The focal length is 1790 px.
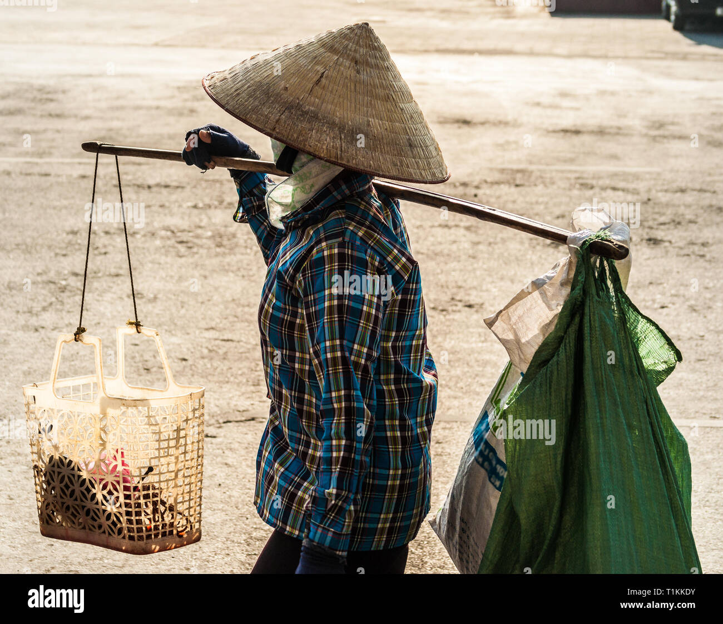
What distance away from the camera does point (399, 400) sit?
14.3 ft

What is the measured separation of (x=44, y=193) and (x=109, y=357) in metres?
6.37

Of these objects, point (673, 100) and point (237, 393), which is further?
point (673, 100)

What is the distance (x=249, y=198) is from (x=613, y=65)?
1178 inches

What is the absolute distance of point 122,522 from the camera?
5.09 meters

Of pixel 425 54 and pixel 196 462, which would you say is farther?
pixel 425 54

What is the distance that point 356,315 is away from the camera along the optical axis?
3.97 metres

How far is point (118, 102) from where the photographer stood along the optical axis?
966 inches

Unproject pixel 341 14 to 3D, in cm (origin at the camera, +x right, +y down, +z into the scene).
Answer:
(-56, -848, 5097)

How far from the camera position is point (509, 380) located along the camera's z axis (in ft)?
16.9

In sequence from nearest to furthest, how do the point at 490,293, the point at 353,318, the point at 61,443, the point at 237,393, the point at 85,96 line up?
1. the point at 353,318
2. the point at 61,443
3. the point at 237,393
4. the point at 490,293
5. the point at 85,96

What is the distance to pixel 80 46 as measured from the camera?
3519cm

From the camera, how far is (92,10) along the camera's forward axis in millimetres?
49062

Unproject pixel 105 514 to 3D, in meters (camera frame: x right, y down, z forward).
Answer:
(-0.73, 0.58, 5.15)

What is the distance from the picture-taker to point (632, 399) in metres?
4.37

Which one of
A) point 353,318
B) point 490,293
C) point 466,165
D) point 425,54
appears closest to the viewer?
point 353,318

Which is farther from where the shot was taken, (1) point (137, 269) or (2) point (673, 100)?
(2) point (673, 100)

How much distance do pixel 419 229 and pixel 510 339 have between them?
10154 mm

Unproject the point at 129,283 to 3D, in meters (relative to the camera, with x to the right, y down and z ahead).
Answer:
(-1.57, -0.19, 12.09)

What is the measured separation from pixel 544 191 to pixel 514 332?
12.6 meters

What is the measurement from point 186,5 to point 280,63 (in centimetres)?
5041

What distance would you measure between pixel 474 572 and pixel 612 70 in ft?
95.4

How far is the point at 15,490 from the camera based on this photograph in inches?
303
